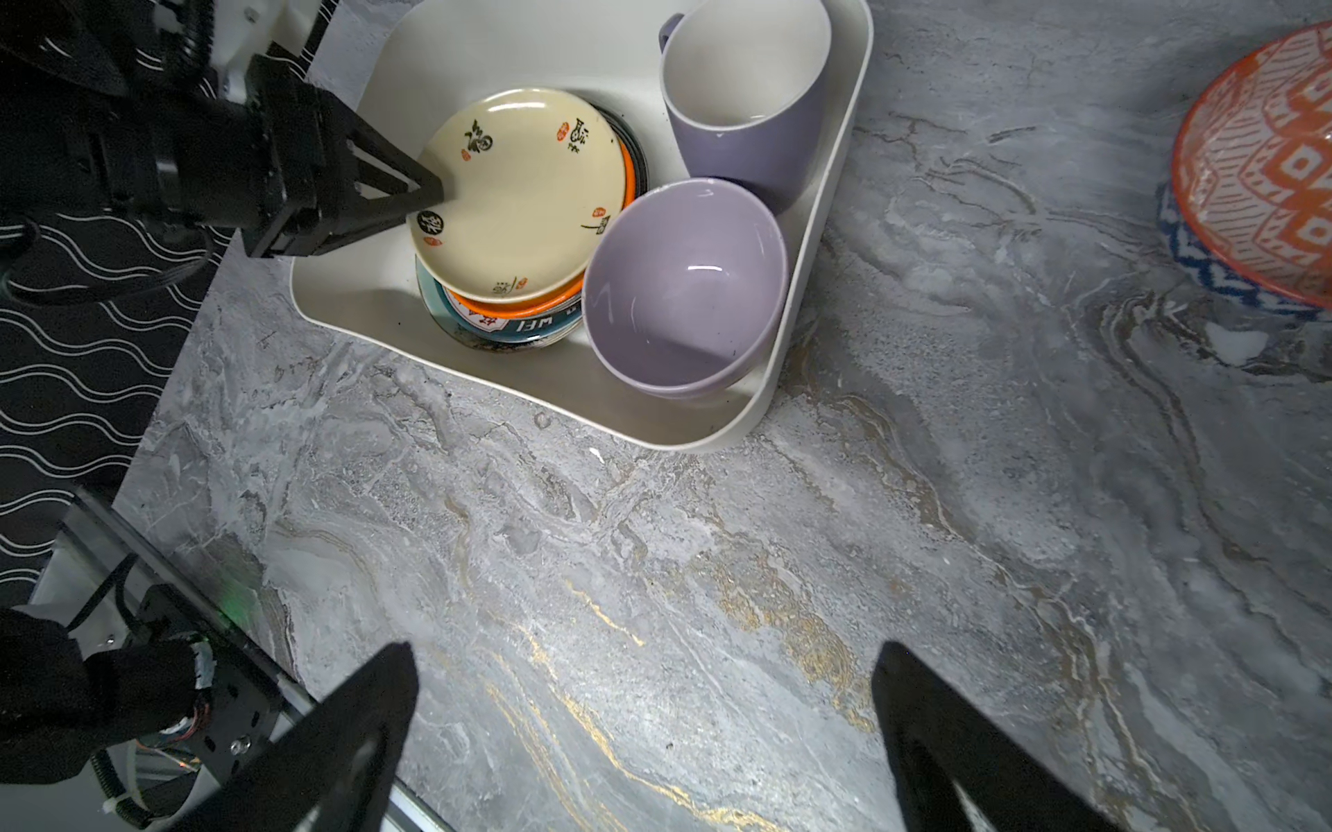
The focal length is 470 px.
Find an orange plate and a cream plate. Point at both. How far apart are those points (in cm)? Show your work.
Orange plate: pixel (501, 310), depth ≈ 32.0 cm
Cream plate: pixel (524, 157), depth ≈ 34.6 cm
Offset across the image ≈ 11.2 cm
Depth offset = 34.6 - 32.0 = 2.6 cm
Straight-line distance = √(offset across the image² + depth offset²) = √(11.2² + 2.6²) = 11.5 cm
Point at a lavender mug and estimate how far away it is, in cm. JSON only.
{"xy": [742, 50], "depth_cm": 27.2}
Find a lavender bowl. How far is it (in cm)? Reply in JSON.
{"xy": [687, 279], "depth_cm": 29.6}
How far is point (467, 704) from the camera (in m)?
0.31
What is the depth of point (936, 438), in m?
0.25
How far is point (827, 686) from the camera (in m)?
0.24
